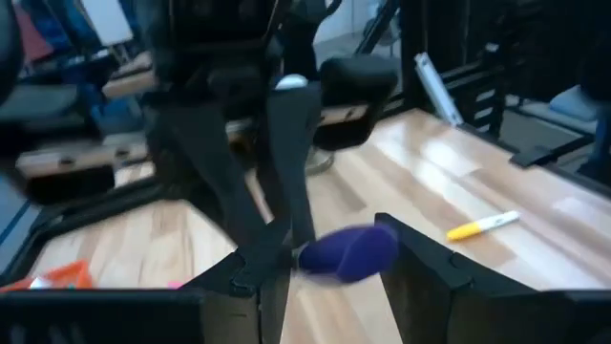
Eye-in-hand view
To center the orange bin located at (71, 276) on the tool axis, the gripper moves 28.5 centimeters left and 17.6 centimeters down.
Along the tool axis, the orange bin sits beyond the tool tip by 19.5 centimeters.
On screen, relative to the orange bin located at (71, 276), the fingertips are higher.
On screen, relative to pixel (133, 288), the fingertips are higher.
